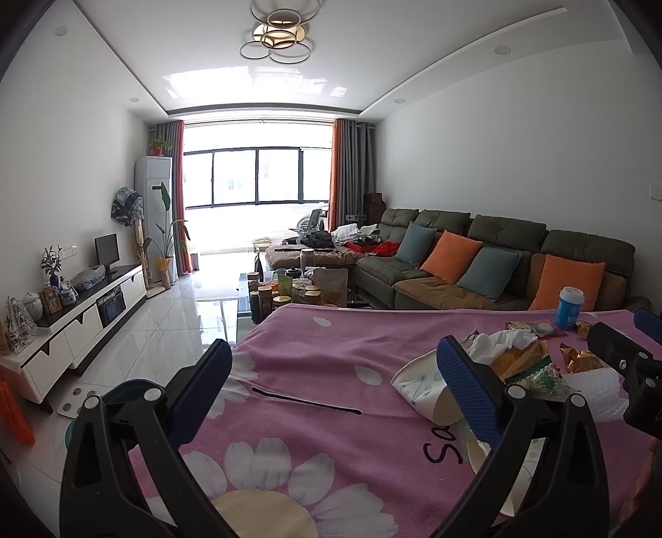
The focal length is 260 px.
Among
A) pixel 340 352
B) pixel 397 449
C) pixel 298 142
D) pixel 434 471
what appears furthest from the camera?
pixel 298 142

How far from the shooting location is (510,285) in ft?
4.269

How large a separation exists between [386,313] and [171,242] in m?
3.249

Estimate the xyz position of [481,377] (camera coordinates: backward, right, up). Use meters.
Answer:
(-0.074, 0.053, -0.039)

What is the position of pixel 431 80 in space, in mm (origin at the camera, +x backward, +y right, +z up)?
(-1945, 999, 1914)

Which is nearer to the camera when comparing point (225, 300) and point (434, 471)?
point (434, 471)

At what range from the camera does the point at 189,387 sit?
69 mm

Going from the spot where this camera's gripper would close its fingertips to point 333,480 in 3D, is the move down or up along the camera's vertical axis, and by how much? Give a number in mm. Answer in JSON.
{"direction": "down", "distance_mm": 125}

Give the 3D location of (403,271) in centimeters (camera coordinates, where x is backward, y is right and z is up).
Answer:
(-196.5, 54.9, -3.3)

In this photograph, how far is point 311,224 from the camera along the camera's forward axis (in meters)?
3.491

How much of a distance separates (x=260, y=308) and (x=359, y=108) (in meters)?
3.178

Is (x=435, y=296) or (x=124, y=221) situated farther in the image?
(x=124, y=221)

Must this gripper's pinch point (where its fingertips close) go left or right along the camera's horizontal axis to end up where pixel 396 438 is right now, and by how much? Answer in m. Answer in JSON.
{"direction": "right", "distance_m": 0.055}

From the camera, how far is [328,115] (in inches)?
125.14

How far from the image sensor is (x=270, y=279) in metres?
1.614

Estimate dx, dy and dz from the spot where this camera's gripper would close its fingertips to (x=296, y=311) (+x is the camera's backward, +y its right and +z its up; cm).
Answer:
(-31.8, -6.7, -4.4)

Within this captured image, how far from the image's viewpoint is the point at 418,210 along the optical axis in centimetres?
253.8

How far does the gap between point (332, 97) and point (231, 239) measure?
301.6cm

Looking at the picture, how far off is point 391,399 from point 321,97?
3.359m

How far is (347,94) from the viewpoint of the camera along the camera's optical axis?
8.548 ft

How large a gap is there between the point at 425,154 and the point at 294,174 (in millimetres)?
2797

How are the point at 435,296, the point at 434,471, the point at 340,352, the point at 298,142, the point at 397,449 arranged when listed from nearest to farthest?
the point at 434,471, the point at 397,449, the point at 340,352, the point at 435,296, the point at 298,142

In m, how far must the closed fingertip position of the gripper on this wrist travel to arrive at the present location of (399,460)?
0.136

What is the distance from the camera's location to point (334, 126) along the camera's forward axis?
3371 mm

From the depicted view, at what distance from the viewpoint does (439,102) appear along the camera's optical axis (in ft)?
7.112

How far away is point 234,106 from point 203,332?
8.979ft

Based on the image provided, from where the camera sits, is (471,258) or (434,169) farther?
(434,169)
